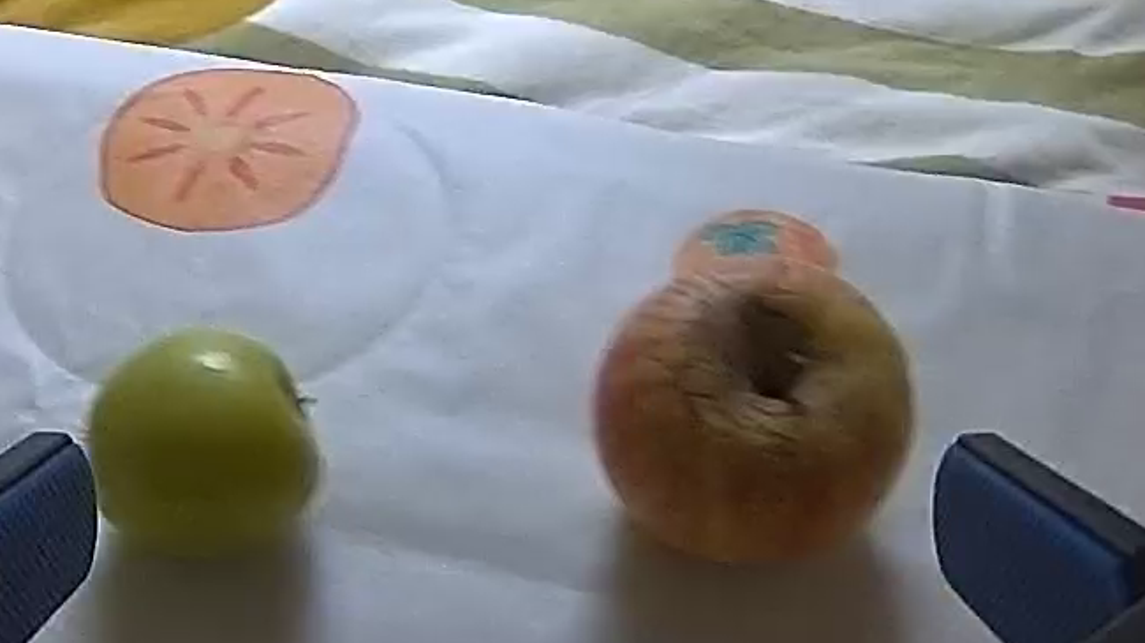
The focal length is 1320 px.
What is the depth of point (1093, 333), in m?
0.351
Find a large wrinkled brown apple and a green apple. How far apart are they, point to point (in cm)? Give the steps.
Large wrinkled brown apple: at (754, 407), depth ≈ 27.2 cm
Green apple: at (198, 439), depth ≈ 28.0 cm
Gap across the image ≈ 12.1 cm
Depth gap = 28.0 − 27.2 = 0.8 cm
Straight-line distance = √(gap across the image² + depth gap²) = √(12.1² + 0.8²) = 12.1 cm
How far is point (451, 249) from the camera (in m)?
0.381
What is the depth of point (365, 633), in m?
0.288
